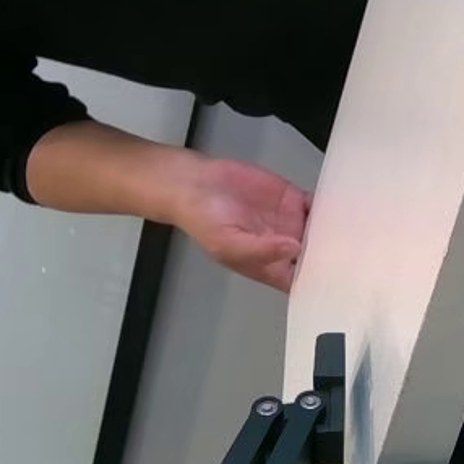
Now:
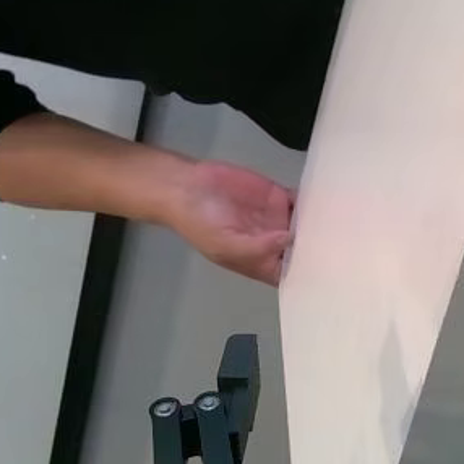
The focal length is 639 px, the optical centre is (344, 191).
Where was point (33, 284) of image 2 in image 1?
[81, 296]
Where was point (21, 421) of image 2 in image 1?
[66, 430]
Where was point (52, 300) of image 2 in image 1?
[99, 312]
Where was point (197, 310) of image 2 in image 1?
[237, 325]
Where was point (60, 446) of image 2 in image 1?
[102, 456]
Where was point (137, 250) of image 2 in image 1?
[181, 265]
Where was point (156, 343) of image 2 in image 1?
[197, 356]
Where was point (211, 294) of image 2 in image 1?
[252, 310]
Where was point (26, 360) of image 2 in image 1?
[72, 371]
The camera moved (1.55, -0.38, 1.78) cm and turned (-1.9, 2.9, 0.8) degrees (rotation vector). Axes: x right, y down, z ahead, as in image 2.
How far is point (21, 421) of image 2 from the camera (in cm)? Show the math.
Same point in image 1: (66, 430)
Lens distortion: small
With the camera's turn undone = (66, 430) rotated by (1.9, -2.9, -0.8) degrees = (34, 416)
Parallax in x = 34 - 21 = 13 px
Pixels from centre = 34 - 344 = -310 px
Depth = (focal length * move right - pixels from centre * move ahead) / parallax = (639 * 1.55 - (-310) * 1.78) / 13 = (990.45 - (-551.8)) / 13 = 1542.25 / 13 = 118.6 cm
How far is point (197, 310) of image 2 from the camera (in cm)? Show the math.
Same point in image 1: (237, 325)
Lens distortion: small
With the camera's turn undone = (237, 325) rotated by (1.9, -2.9, -0.8) degrees = (206, 306)
Parallax in x = 206 - 197 = 9 px, too small to triangulate
Depth ≈ 122.3 cm
